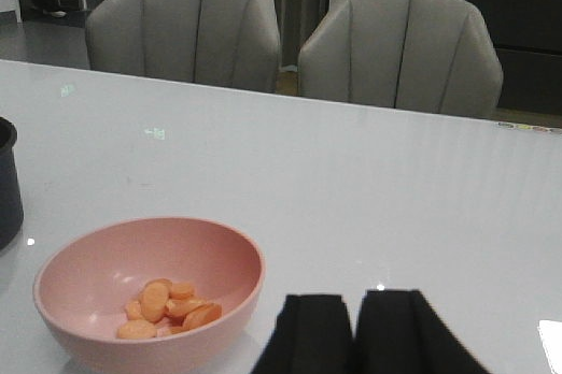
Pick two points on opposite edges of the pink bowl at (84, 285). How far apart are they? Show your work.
True size ~ 12.0 cm
Edges: (34, 298), (256, 298)
Size in the image = 256 - 34 = 222 px
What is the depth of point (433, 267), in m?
0.48
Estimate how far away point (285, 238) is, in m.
0.49
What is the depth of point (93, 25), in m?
1.27
